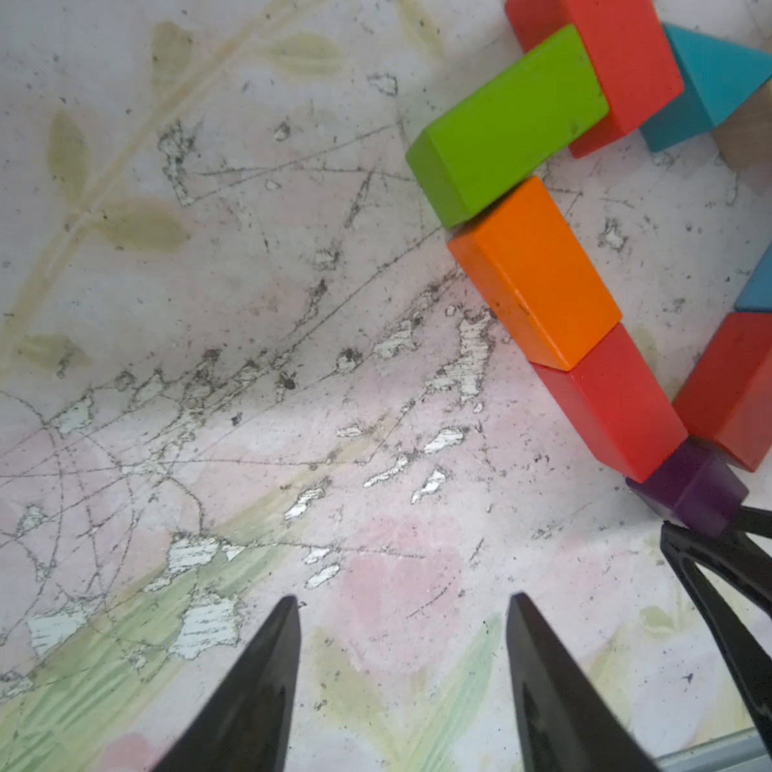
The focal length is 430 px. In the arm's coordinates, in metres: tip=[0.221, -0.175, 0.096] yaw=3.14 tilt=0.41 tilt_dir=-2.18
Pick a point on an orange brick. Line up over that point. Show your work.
Orange brick: at (518, 250)
Going straight down, the gripper lands at: (354, 481)
Gap right in the image: about 0.053 m
Gap up in the image: about 0.083 m
Image right, in the arm's axes = (cos(yaw), sin(yaw)) = (cos(3.14), sin(3.14)) = (-1.000, 0.002)
Image up, in the arm's axes = (-sin(yaw), cos(yaw)) = (-0.002, -1.000)
Move = gap right * image right + gap up * image up = 0.053 * (-1.000, 0.002) + 0.083 * (-0.002, -1.000) = (-0.053, -0.083) m
Goal = tip + move = (0.221, -0.175) + (-0.053, -0.083) = (0.168, -0.258) m
Distance to move = sqrt((-0.053)^2 + (-0.083)^2) = 0.098 m
Lined up to begin with (within 0.02 m)? 0.098 >= 0.02, so no
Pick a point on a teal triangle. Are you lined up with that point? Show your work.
Teal triangle: at (724, 68)
Going straight down, the gripper lands at: (354, 481)
Gap right in the image: about 0.130 m
Gap up in the image: about 0.144 m
Image right, in the arm's axes = (cos(yaw), sin(yaw)) = (cos(3.14), sin(3.14)) = (-1.000, 0.002)
Image up, in the arm's axes = (-sin(yaw), cos(yaw)) = (-0.002, -1.000)
Move = gap right * image right + gap up * image up = 0.130 * (-1.000, 0.002) + 0.144 * (-0.002, -1.000) = (-0.130, -0.144) m
Goal = tip + move = (0.221, -0.175) + (-0.130, -0.144) = (0.091, -0.319) m
Distance to move = sqrt((-0.130)^2 + (-0.144)^2) = 0.194 m
Lined up (within 0.02 m)? 0.194 >= 0.02, so no
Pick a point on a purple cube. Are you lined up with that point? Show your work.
Purple cube: at (693, 491)
Going straight down, the gripper lands at: (354, 481)
Gap right in the image: about 0.138 m
Gap up in the image: about -0.007 m
Image right, in the arm's axes = (cos(yaw), sin(yaw)) = (cos(3.14), sin(3.14)) = (-1.000, 0.002)
Image up, in the arm's axes = (-sin(yaw), cos(yaw)) = (-0.002, -1.000)
Move = gap right * image right + gap up * image up = 0.138 * (-1.000, 0.002) + (-0.007) * (-0.002, -1.000) = (-0.138, 0.007) m
Goal = tip + move = (0.221, -0.175) + (-0.138, 0.007) = (0.083, -0.168) m
Distance to move = sqrt((-0.138)^2 + 0.007^2) = 0.138 m
Lined up (within 0.02 m)? 0.138 >= 0.02, so no
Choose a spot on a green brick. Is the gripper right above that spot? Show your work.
Green brick: at (539, 105)
Going straight down, the gripper lands at: (354, 481)
Gap right in the image: about 0.059 m
Gap up in the image: about 0.126 m
Image right, in the arm's axes = (cos(yaw), sin(yaw)) = (cos(3.14), sin(3.14)) = (-1.000, 0.002)
Image up, in the arm's axes = (-sin(yaw), cos(yaw)) = (-0.002, -1.000)
Move = gap right * image right + gap up * image up = 0.059 * (-1.000, 0.002) + 0.126 * (-0.002, -1.000) = (-0.059, -0.126) m
Goal = tip + move = (0.221, -0.175) + (-0.059, -0.126) = (0.162, -0.301) m
Distance to move = sqrt((-0.059)^2 + (-0.126)^2) = 0.139 m
Lined up (within 0.02 m)? 0.139 >= 0.02, so no
